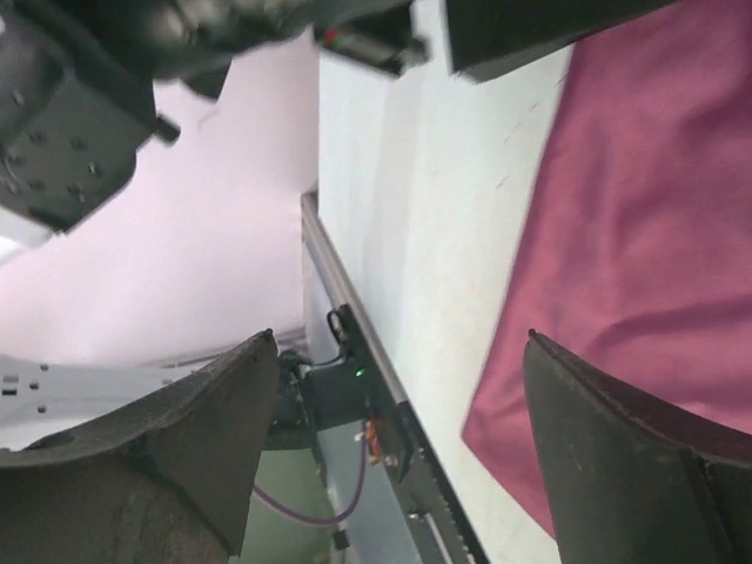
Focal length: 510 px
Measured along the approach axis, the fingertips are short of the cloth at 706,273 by 2 cm.
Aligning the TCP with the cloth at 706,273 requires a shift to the right.
